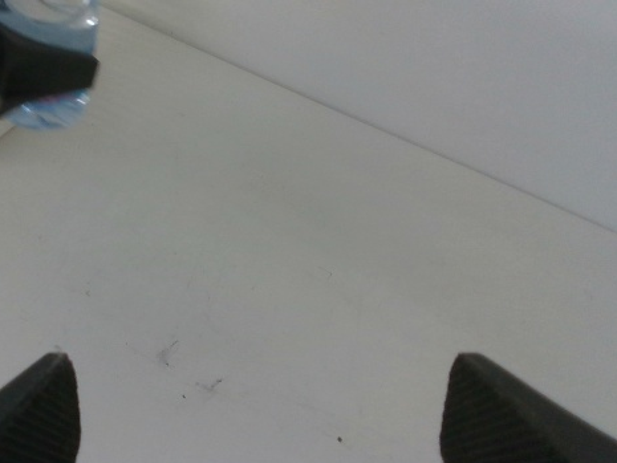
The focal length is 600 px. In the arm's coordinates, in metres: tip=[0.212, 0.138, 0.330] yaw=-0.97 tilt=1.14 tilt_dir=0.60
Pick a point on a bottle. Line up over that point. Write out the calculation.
Bottle: at (57, 21)
Spot straight below the gripper: below the picture
Gap right in the picture ≈ -0.104 m
Gap up in the picture ≈ 0.266 m
Picture right, in the arm's axes = (cos(yaw), sin(yaw)) = (cos(-0.97), sin(-0.97)) = (0.565, -0.825)
Picture up, in the arm's axes = (-sin(yaw), cos(yaw)) = (0.825, 0.565)
Move = gap right × picture right + gap up × picture up = -0.104 × (0.565, -0.825) + 0.266 × (0.825, 0.565) = (0.161, 0.236) m
Target = tip + move = (0.212, 0.138) + (0.161, 0.236) = (0.373, 0.374) m
Distance to move = √(0.161² + 0.236²) = 0.286 m
Lined up to begin with (within 0.02 m)? 0.286 ≥ 0.02, so no
